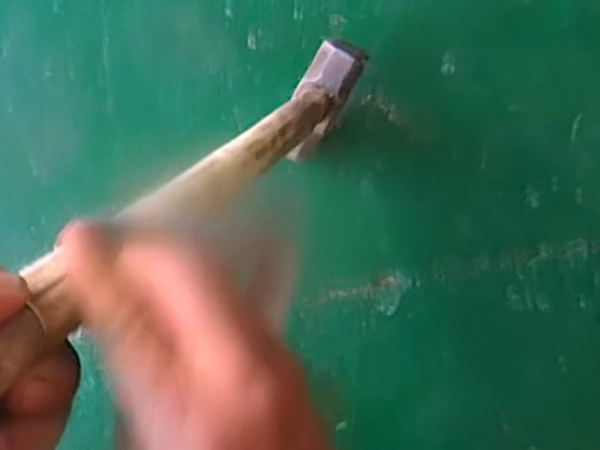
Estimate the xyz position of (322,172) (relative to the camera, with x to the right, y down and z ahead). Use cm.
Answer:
(1.9, -4.7, 57.6)

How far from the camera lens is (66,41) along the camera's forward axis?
0.543 meters

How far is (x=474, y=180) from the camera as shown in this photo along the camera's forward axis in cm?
59.2

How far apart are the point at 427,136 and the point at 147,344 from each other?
41.8cm

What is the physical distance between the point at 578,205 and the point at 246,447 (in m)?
0.477

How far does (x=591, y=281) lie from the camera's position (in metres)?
0.611

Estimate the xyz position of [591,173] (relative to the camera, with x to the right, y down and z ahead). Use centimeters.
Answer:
(25.0, -4.8, 60.7)

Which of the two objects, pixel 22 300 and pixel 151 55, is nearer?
pixel 22 300

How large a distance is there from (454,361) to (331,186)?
0.587 ft

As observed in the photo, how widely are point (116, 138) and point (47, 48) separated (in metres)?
0.104

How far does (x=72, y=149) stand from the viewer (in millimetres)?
549

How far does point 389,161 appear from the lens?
58.7 centimetres

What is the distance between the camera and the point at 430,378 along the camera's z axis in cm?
58.7

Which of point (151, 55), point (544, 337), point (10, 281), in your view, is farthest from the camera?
point (544, 337)

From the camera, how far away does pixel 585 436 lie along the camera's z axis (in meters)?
0.618

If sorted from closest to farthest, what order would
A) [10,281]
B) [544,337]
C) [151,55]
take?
[10,281]
[151,55]
[544,337]

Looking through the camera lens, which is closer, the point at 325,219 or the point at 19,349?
the point at 19,349

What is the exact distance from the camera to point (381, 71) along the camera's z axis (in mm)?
583

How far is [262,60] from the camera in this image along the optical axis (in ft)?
1.861

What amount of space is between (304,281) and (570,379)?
0.237m

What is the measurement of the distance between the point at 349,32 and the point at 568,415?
37.8cm

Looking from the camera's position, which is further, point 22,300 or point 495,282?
point 495,282

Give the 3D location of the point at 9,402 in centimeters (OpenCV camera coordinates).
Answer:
(-9.9, 6.1, 21.6)
